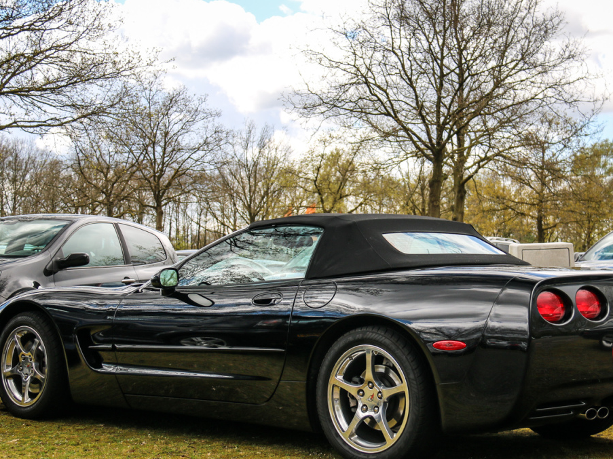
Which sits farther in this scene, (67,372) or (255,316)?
(67,372)

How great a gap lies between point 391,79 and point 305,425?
2109 cm

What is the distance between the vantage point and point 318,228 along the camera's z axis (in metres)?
4.11

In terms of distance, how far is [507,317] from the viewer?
306 centimetres

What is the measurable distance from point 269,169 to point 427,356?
4530 cm

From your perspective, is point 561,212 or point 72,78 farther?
point 561,212

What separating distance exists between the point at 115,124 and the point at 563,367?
1653 cm

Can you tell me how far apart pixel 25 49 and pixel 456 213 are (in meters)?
15.3

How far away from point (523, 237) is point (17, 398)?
177 feet

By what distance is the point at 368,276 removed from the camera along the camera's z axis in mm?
3671

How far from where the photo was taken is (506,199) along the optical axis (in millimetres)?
39826

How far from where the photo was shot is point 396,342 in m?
3.33

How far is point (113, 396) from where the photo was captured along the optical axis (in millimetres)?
4623

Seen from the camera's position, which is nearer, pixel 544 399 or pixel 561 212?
pixel 544 399

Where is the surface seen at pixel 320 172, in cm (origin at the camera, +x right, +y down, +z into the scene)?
(86, -339, 4283)

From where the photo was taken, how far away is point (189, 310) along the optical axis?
13.9 ft

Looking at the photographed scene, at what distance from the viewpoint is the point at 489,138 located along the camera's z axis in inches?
888

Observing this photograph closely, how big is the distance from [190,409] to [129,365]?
54 cm

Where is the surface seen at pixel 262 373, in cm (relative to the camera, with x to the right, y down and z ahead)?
(-23, 77, 384)

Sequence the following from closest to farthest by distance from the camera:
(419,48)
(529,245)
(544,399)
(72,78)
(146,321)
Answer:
1. (544,399)
2. (146,321)
3. (529,245)
4. (72,78)
5. (419,48)

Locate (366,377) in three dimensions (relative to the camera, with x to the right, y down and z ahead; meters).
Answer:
(0.29, 0.71, 3.46)

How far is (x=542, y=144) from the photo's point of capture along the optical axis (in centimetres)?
2222

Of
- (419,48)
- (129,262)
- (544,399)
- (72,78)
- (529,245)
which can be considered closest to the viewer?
(544,399)
